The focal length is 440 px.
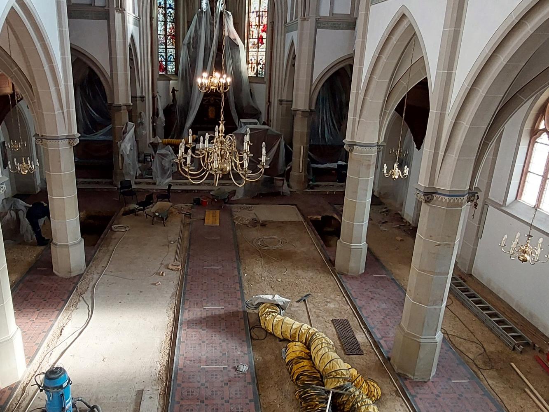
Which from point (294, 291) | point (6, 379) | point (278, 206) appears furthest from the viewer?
point (278, 206)

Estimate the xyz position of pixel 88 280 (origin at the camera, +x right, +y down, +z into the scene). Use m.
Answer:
(-4.43, 1.77, 10.17)

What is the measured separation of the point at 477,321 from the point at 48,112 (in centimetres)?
1010

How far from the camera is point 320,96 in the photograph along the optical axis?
23.1 m

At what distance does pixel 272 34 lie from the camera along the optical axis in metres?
23.5

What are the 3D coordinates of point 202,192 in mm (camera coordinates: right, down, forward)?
(-2928, -557, 17648)

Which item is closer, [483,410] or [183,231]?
[483,410]

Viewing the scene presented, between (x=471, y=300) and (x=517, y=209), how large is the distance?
7.57ft

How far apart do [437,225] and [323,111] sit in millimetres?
16865

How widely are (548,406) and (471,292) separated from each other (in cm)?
370

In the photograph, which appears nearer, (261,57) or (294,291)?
(294,291)

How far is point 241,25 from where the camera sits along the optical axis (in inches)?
1024

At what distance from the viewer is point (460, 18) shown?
6.38 m

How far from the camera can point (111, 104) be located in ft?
54.0

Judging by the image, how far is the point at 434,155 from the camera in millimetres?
6827

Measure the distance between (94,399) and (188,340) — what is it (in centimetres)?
203

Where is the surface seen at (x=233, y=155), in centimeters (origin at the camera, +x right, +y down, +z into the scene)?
(-78, -95, 821)

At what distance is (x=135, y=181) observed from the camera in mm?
18083

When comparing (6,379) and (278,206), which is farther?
(278,206)

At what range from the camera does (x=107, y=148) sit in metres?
20.4

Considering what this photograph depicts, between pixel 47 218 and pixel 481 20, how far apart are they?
12620 mm

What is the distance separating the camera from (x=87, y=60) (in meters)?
15.8

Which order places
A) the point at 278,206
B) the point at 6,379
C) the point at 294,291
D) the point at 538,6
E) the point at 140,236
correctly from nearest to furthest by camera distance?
the point at 538,6
the point at 6,379
the point at 294,291
the point at 140,236
the point at 278,206
